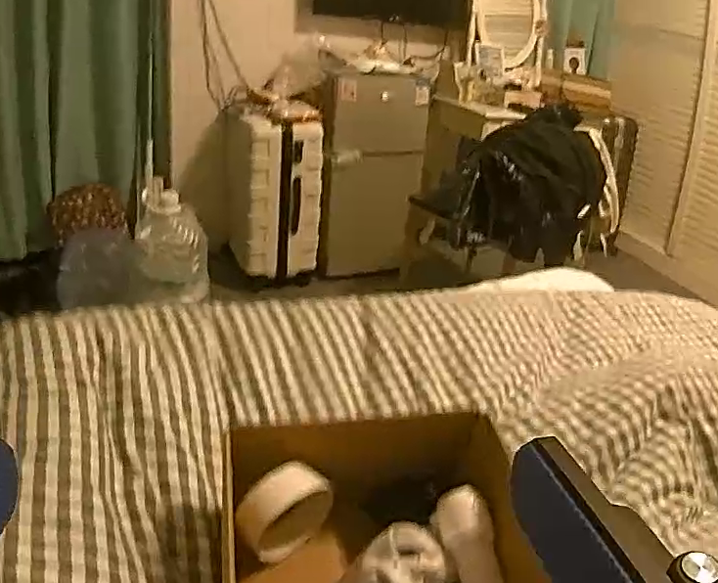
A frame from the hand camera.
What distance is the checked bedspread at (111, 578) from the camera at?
0.35m from the camera.

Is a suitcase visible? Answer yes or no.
Yes

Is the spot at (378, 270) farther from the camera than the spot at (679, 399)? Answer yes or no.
Yes

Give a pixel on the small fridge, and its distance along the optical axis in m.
(375, 172), 2.27m

